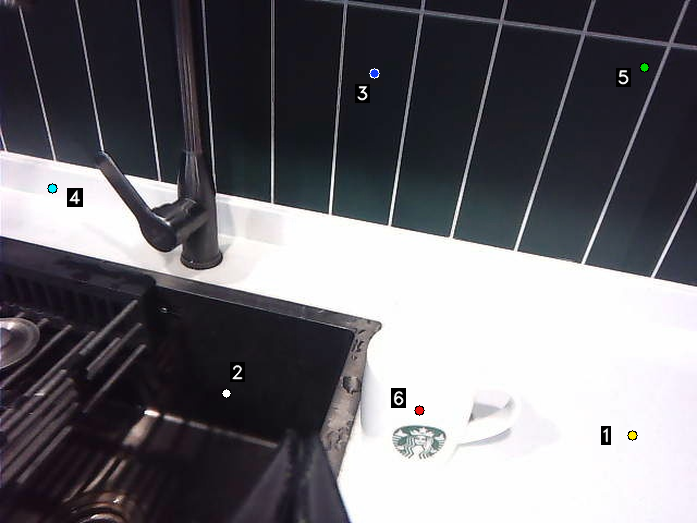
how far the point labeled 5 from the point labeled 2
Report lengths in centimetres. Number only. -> 57.0
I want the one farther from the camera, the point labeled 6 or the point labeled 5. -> point labeled 5
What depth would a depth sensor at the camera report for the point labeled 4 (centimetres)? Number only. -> 69.1
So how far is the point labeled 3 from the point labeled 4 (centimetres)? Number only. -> 48.2
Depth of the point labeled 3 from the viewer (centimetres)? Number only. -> 53.1
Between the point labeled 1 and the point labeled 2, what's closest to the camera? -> point labeled 1
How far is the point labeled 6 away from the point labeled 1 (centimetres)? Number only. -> 23.5
